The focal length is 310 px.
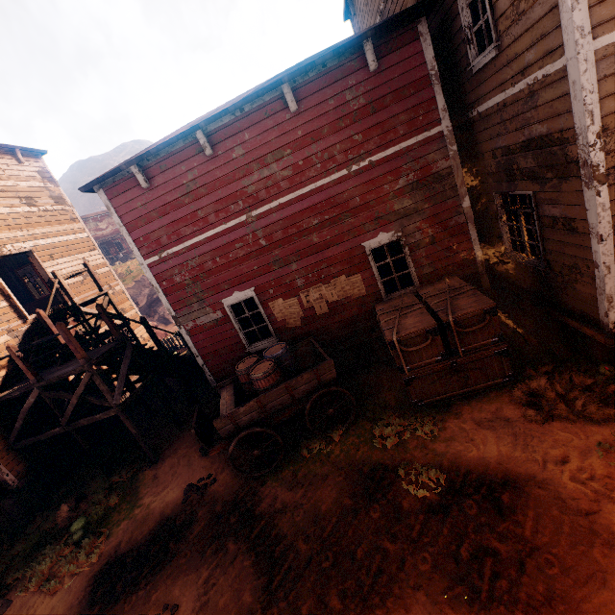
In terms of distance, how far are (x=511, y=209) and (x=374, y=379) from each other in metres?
4.93

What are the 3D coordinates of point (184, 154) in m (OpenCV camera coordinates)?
(-2.86, -3.55, 7.12)

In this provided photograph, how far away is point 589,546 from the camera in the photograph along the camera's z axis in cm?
354

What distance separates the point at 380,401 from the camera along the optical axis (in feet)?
23.5

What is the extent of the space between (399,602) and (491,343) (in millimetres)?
4378

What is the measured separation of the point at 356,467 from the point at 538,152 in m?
6.24

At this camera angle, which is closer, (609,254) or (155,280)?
(609,254)

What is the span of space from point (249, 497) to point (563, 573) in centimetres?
497

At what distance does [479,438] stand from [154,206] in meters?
8.56

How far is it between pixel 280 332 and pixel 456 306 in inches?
176

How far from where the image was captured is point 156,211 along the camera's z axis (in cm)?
762

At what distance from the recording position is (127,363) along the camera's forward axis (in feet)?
28.8

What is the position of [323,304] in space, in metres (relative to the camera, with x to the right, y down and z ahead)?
(0.42, -0.09, 8.09)

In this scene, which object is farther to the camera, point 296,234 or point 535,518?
point 296,234

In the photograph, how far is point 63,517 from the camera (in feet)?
25.2

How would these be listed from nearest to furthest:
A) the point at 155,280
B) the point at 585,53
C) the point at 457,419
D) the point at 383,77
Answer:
the point at 585,53 < the point at 457,419 < the point at 383,77 < the point at 155,280

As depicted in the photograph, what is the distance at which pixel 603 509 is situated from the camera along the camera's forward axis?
3.79 m

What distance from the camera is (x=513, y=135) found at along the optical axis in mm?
5414

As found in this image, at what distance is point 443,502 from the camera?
4629 millimetres

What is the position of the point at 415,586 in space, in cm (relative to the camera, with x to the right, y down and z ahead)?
(135, 350, 385)

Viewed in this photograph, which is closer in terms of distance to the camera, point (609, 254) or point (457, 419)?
point (609, 254)

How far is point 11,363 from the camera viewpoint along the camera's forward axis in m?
9.52

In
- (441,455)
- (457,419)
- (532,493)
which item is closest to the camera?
(532,493)
